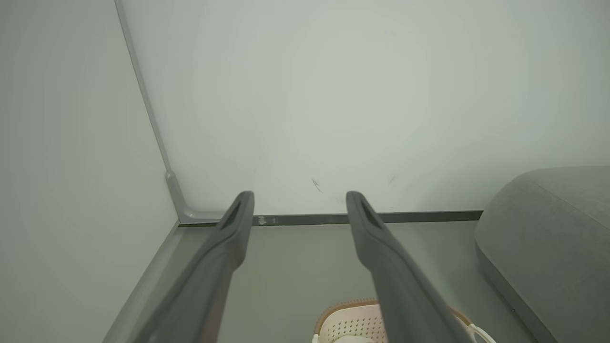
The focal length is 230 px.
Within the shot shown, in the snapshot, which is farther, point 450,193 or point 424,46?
point 450,193

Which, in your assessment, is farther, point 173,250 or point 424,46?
point 173,250

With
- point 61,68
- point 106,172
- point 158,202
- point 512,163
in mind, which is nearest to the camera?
point 61,68

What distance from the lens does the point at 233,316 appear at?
58.8 centimetres

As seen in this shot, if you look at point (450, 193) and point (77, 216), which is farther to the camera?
point (450, 193)

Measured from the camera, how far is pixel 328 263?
74.2cm

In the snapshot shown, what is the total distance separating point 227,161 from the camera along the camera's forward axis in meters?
0.78

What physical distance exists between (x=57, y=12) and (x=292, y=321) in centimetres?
82.5

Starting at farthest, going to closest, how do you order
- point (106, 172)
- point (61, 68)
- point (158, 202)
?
1. point (158, 202)
2. point (106, 172)
3. point (61, 68)

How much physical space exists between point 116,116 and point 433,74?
852mm

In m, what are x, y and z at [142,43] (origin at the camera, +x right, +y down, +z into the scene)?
(-0.445, -0.382, 0.611)

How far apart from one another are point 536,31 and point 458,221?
0.66m

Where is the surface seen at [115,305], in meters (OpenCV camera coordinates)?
(-0.429, 0.280, 0.501)

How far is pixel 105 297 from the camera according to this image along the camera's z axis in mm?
477

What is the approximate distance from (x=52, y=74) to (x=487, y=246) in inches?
40.86

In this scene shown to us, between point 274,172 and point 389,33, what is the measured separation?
1.740 feet

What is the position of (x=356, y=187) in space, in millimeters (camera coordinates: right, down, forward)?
(186, 21, 829)

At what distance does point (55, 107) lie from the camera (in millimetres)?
392

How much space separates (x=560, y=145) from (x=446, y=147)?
41.8 cm

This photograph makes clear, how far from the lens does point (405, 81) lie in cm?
66.3

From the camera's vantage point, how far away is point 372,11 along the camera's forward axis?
1.907 feet

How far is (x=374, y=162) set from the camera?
784mm

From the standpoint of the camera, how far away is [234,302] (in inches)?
24.53
